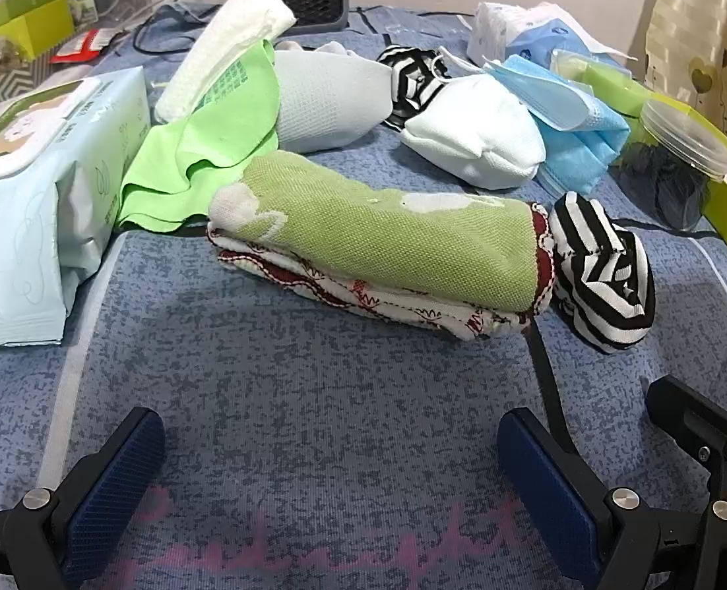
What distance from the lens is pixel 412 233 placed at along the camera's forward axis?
11.4 centimetres

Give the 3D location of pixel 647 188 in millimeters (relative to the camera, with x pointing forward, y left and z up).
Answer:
(200, -176, 65)

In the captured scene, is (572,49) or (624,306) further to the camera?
(572,49)

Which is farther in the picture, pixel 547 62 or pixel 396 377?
pixel 547 62

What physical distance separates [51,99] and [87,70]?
0.35 meters

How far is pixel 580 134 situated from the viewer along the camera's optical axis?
16.2cm

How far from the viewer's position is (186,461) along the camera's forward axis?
3.89 inches

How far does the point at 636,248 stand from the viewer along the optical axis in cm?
14.2

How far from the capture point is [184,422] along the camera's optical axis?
10.6cm

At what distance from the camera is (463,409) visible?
0.12 m

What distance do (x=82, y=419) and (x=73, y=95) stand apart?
0.15 meters

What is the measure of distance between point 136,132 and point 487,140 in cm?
17.0

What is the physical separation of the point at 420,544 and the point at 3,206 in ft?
0.54

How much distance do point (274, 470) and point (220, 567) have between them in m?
0.03

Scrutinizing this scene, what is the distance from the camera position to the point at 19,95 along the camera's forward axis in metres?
0.32

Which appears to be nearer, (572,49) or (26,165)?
(26,165)

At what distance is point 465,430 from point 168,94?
0.23 meters

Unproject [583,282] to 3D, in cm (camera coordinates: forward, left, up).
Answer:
(12.6, -7.6, 0.4)

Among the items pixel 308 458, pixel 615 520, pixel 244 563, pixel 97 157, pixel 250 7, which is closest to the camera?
pixel 615 520

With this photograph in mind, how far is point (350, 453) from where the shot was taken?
106mm

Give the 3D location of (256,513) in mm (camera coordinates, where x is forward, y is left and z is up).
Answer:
(91, 27, -57)

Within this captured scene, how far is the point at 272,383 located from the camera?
0.12 metres

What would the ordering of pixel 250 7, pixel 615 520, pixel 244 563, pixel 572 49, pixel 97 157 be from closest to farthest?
pixel 615 520
pixel 244 563
pixel 97 157
pixel 250 7
pixel 572 49
